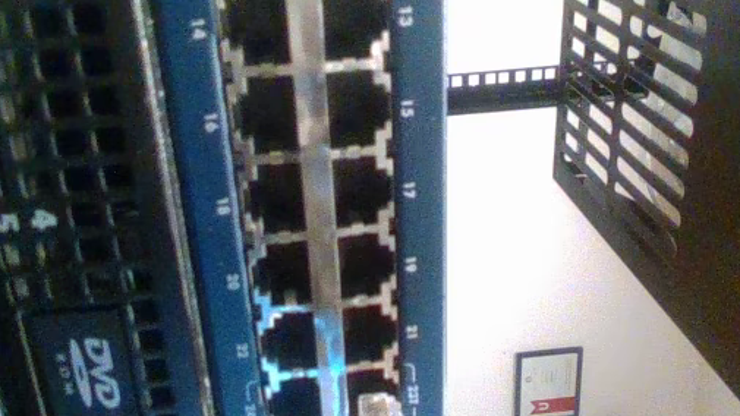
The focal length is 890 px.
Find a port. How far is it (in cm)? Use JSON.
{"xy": [362, 186], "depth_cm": 14.7}
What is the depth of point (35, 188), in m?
0.127
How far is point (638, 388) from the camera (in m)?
4.865
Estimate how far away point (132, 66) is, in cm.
12.2
